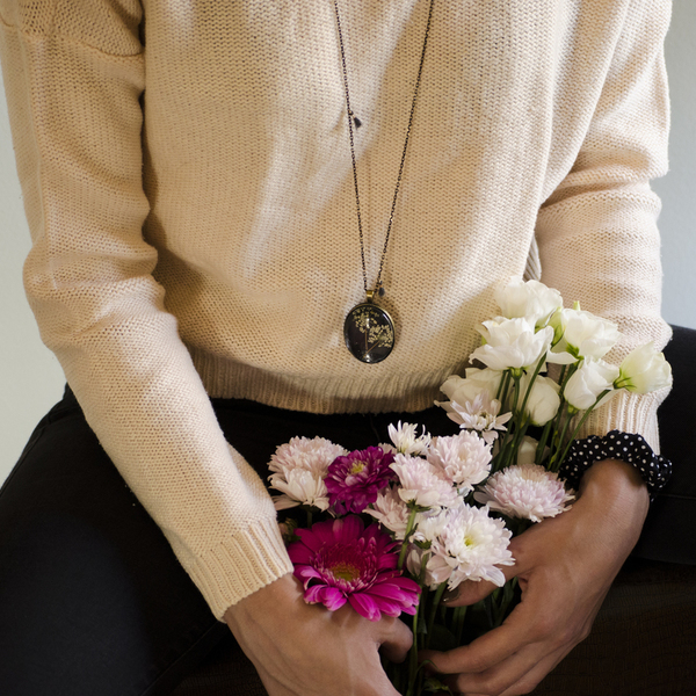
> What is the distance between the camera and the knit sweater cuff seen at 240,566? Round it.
79 cm.
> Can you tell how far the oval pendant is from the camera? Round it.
88 cm.
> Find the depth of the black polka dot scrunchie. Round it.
85 cm.
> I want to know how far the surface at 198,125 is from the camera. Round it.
81 cm.
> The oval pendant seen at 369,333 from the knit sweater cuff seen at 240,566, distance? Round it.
24 cm.
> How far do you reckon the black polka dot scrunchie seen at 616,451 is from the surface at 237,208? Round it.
39 cm.
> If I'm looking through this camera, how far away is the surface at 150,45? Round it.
79 cm.
